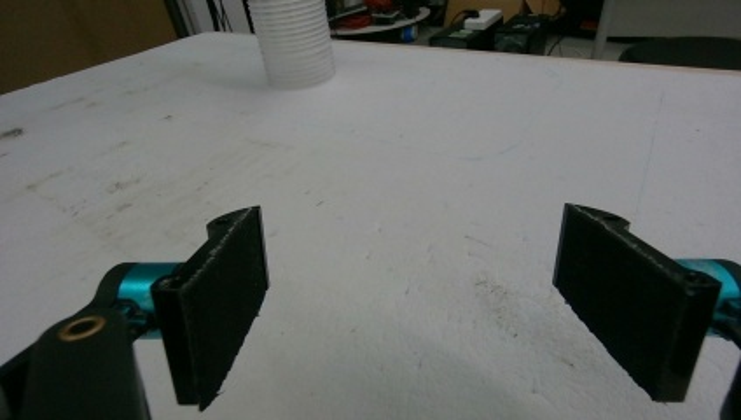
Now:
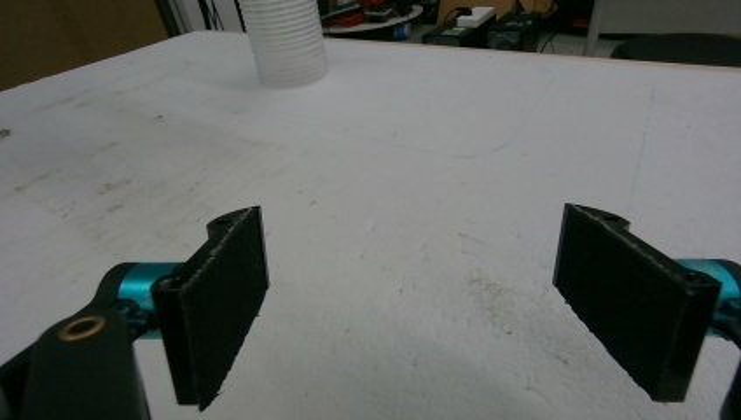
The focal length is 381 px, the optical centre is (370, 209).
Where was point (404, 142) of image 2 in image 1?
[411, 144]
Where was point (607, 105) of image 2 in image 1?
[615, 109]
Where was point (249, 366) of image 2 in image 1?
[255, 365]
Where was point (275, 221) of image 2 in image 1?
[281, 221]
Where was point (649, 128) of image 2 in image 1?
[657, 132]
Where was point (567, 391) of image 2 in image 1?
[573, 394]
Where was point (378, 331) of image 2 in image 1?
[384, 332]
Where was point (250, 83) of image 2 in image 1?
[258, 84]
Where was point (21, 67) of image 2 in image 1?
[33, 67]
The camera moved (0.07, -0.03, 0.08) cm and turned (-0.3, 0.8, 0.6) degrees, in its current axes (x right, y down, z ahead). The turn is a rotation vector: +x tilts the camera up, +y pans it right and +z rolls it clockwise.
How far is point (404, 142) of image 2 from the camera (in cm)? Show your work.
In image 1: (411, 144)
Lens distortion: small
Without the rotation = (411, 144) rotated by (0.3, -0.8, -0.6) degrees = (405, 142)
Disparity in x = 405 − 404 = 1 px, too small to triangulate
Depth by eye ≈ 26.0 cm
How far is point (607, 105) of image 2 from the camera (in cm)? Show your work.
In image 1: (615, 109)
Lens distortion: small
Without the rotation = (615, 109) rotated by (0.3, -0.8, -0.6) degrees = (607, 105)
Disparity in x = 607 − 607 = 0 px, too small to triangulate
Depth by eye ≈ 27.0 cm
